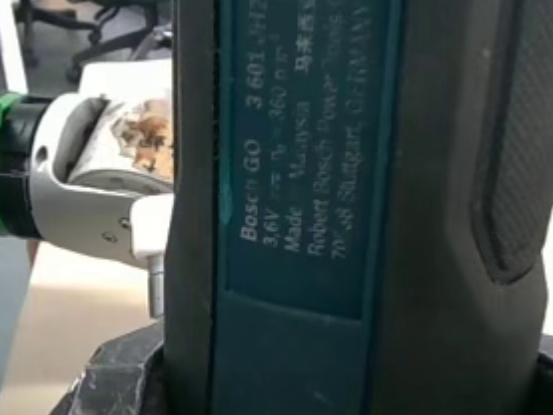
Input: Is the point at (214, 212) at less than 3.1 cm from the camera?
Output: nope
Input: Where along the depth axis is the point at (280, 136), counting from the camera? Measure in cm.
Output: approximately 6.2 cm
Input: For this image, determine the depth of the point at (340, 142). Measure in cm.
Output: approximately 6.1 cm
